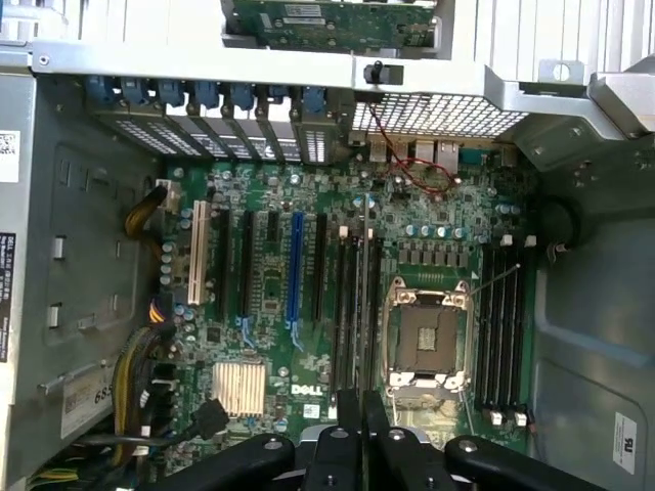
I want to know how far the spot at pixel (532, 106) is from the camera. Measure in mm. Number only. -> 214
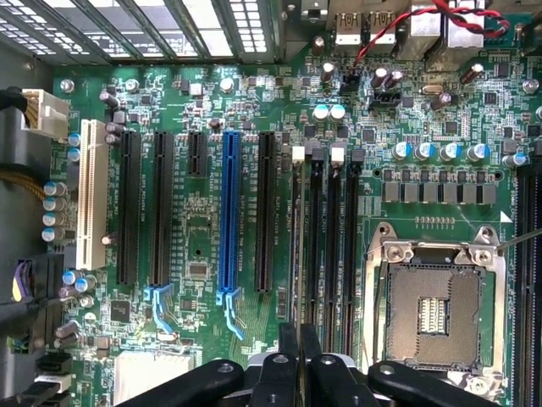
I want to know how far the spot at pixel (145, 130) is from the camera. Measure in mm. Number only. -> 202
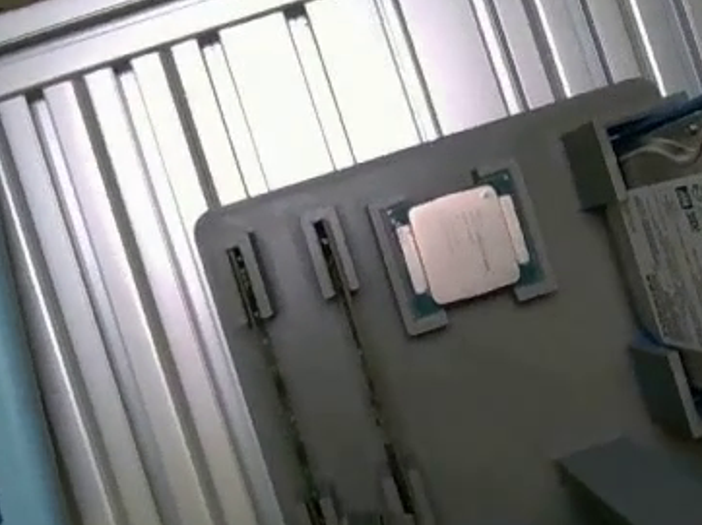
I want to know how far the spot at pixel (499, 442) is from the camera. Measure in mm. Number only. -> 326
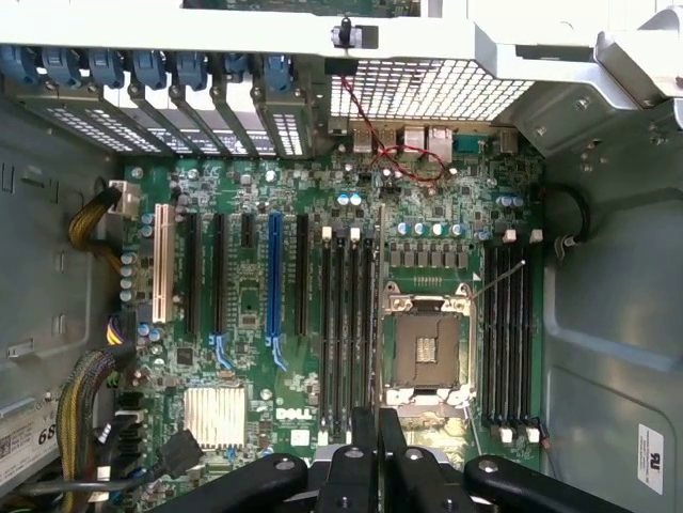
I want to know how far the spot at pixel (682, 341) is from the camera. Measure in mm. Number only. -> 196
